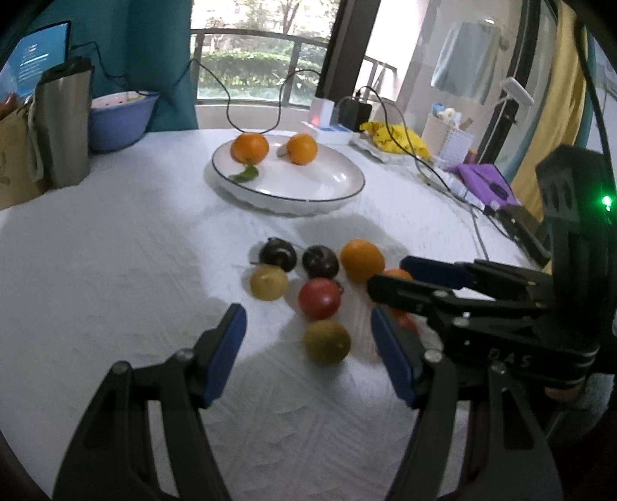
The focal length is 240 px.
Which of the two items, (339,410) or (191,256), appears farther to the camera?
(191,256)

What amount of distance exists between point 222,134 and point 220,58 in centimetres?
159.6

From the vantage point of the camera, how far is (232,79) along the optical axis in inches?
55.75

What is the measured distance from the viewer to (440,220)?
0.983 feet

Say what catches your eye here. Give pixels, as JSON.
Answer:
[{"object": "white plate", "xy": [339, 192]}]

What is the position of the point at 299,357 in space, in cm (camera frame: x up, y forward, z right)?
(-6.4, 13.3, -0.5)

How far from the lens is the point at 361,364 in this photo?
0.448ft

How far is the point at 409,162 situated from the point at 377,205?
226 mm

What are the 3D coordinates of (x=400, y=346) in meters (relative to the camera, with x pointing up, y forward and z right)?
(-0.038, 0.083, 0.036)

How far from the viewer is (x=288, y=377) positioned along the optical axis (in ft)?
0.40

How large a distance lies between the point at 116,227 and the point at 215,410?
17.7 cm

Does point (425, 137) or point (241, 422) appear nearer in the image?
point (241, 422)

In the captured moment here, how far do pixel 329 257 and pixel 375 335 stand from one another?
0.242 feet

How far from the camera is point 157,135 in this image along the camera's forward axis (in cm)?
32.5

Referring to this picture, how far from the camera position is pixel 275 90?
5.254ft

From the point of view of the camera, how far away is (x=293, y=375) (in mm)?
124

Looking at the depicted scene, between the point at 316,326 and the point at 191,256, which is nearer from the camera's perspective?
the point at 316,326

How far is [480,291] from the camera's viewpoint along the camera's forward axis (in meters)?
0.14
